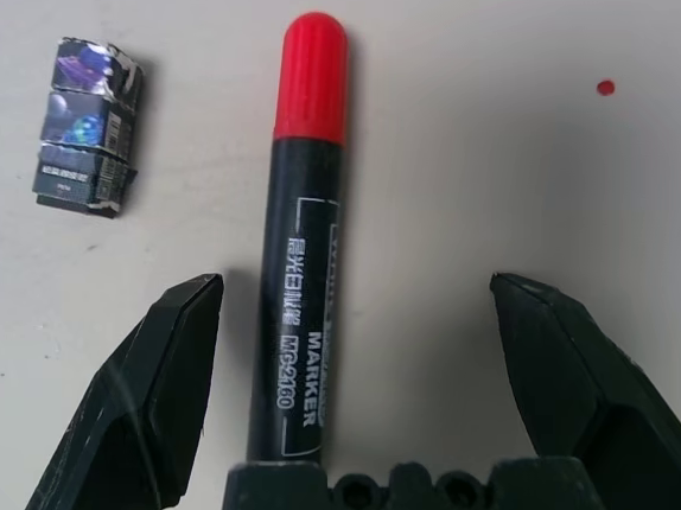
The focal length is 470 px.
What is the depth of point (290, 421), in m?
0.110
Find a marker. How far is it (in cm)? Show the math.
Location: (297, 299)
Opposite edges: (265, 235), (337, 240)
Size in pixels = sqrt((337 - 265)**2 + (240 - 235)**2) = 72 px
Real size ~ 1.8 cm
Distance from the camera = focal length * real size / size in pixels = 470 * 1.8 / 72 = 11.8 cm
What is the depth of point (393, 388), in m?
0.124
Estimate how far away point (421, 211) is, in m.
0.124
